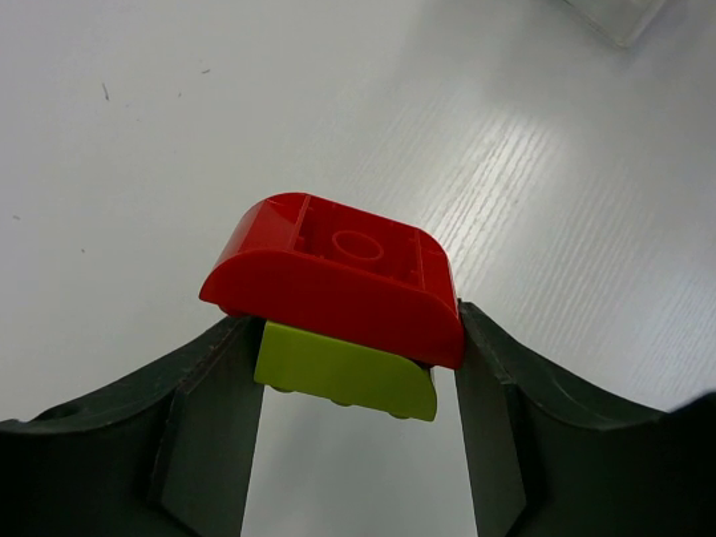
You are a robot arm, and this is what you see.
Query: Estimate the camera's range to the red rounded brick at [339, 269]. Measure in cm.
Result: 11.6 cm
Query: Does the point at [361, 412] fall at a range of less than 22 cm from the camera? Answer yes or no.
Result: no
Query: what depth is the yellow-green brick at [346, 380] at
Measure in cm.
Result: 13.1 cm
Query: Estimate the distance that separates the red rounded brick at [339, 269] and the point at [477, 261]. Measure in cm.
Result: 21.0 cm
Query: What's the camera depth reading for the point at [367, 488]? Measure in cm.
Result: 30.1 cm
